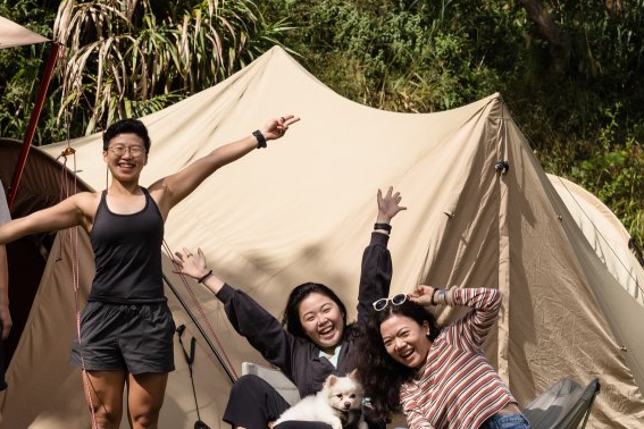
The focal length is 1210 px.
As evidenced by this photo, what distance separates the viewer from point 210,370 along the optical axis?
4.97 metres

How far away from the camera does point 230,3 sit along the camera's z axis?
366 inches

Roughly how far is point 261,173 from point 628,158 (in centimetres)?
538

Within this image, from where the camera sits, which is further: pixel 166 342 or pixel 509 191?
pixel 509 191

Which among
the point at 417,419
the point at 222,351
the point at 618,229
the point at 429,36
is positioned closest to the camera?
the point at 417,419

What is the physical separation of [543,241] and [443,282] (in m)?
0.52

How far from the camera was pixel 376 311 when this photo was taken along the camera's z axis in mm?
4040

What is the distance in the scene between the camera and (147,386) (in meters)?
4.27

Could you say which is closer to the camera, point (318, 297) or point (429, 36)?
point (318, 297)

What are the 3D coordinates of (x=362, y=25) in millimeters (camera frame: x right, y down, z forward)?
(374, -1734, 11151)

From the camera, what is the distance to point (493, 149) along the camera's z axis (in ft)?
17.4

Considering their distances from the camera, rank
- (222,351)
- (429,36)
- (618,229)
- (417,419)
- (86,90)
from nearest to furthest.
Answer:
(417,419), (222,351), (618,229), (86,90), (429,36)

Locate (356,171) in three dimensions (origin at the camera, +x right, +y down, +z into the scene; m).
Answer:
(0.16, -0.20, 5.60)

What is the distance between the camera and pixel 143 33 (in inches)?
349

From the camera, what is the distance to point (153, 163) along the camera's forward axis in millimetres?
5900

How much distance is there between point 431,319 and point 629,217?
631cm

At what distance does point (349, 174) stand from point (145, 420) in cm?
176

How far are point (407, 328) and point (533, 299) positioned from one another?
1551 millimetres

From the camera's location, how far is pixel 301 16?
37.0ft

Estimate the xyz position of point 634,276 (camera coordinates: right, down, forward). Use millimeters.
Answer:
(1605, 318, 6305)

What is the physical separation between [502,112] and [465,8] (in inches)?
262

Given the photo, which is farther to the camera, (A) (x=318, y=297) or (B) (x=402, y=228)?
(B) (x=402, y=228)

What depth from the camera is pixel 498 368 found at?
515 centimetres
